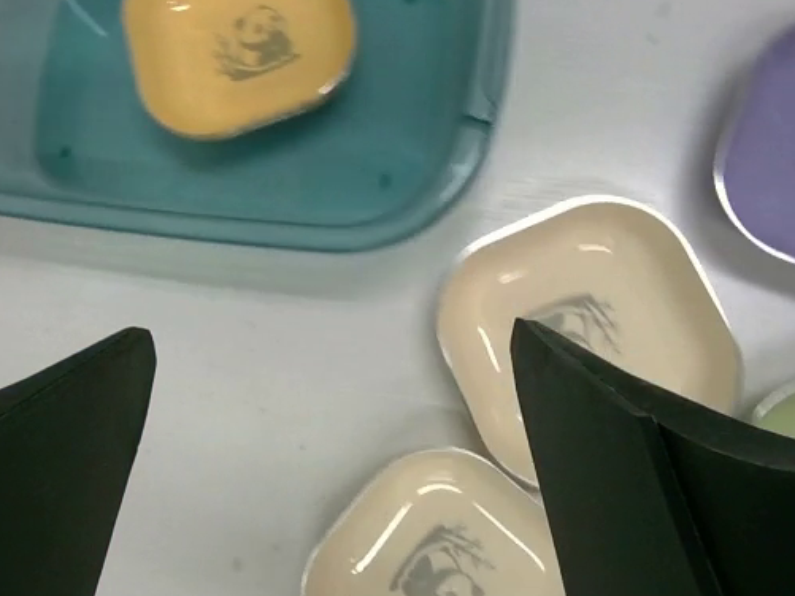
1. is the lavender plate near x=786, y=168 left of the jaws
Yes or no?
No.
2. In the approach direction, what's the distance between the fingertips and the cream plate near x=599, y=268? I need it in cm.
15.2 cm.
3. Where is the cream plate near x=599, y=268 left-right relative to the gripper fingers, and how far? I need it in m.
Right: 0.152 m.
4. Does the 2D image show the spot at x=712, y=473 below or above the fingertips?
Below.
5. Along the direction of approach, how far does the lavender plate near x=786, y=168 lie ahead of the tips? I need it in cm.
18.6 cm.
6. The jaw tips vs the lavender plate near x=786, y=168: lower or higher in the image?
Lower.
